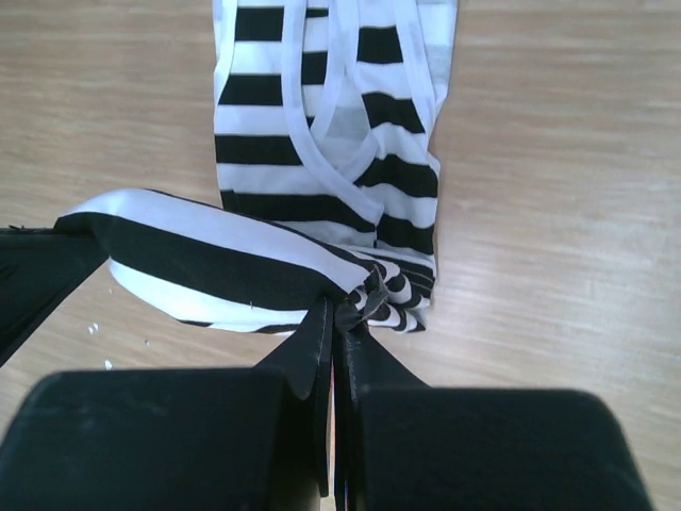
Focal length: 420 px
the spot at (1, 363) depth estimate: 16.3cm
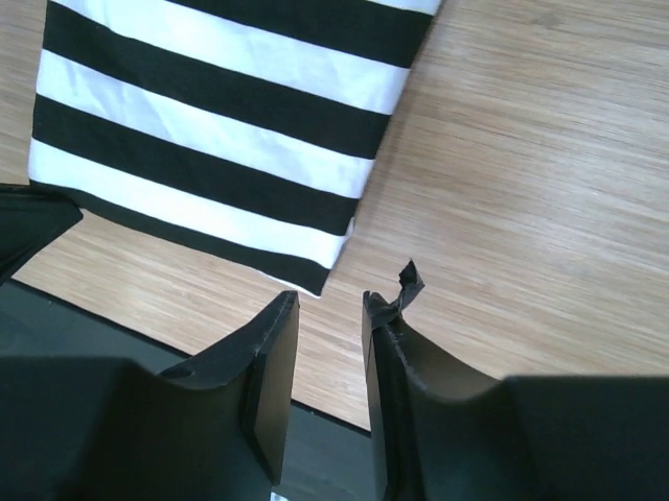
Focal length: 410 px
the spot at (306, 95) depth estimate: 17.3cm
